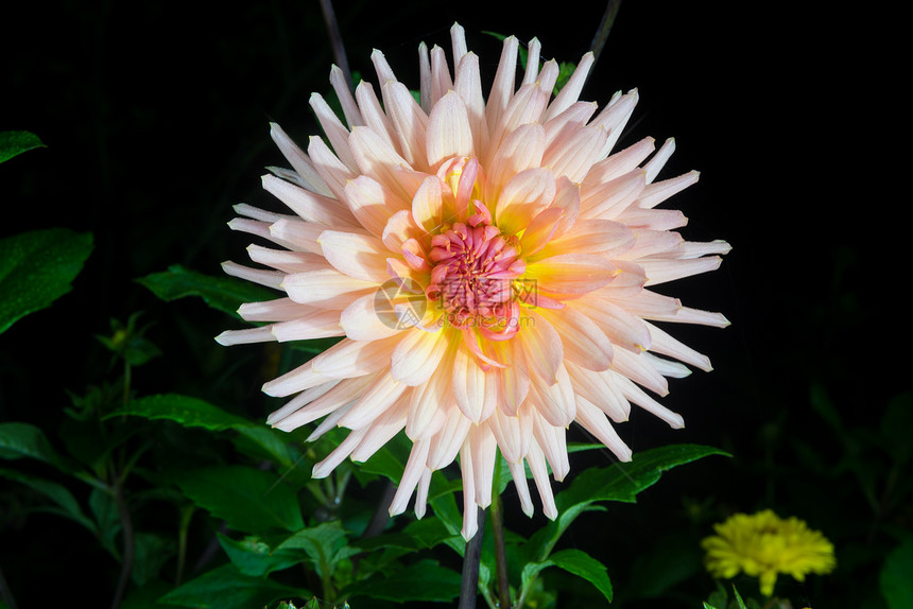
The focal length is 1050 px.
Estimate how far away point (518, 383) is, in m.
0.278
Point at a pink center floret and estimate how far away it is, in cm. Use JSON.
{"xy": [476, 277], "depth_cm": 28.2}
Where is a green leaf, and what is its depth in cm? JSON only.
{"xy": [613, 487], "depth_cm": 31.3}
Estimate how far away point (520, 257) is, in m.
0.292
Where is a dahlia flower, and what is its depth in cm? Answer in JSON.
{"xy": [471, 272], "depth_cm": 28.2}
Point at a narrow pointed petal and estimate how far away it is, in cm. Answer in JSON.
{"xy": [448, 131], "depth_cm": 27.1}
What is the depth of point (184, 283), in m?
0.359
